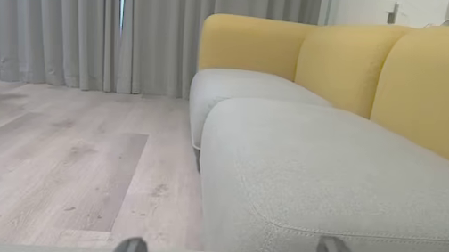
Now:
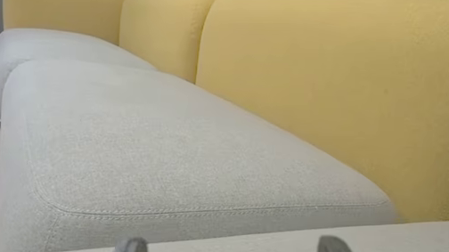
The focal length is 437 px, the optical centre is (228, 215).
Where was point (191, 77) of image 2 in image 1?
[366, 114]
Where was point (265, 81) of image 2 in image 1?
[446, 120]
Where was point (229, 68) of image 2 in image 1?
[407, 106]
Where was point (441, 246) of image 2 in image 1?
out of view
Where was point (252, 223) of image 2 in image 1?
out of view
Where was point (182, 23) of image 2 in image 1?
[361, 63]
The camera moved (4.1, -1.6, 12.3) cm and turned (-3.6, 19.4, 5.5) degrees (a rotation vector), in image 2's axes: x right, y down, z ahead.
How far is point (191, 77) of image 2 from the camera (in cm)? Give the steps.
In image 1: (366, 114)
Lens distortion: small
With the camera's turn undone = (366, 114) rotated by (3.6, -19.4, -5.5) degrees = (204, 84)
Shift in x = 204 - 191 = 13 px
Pixels from centre = 204 - 228 = -24 px
Depth = (focal length * move right - pixels from centre * move ahead) / shift = (437 * 4.1 - (-24) * 12.3) / 13 = (1791.7 - (-295.2)) / 13 = 2086.9 / 13 = 160.5 cm
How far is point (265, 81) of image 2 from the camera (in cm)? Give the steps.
In image 1: (446, 120)
Lens distortion: small
With the camera's turn undone = (446, 120) rotated by (3.6, -19.4, -5.5) degrees = (274, 89)
Shift in x = 274 - 265 = 9 px, too small to triangulate
Depth by eye: about 112.6 cm
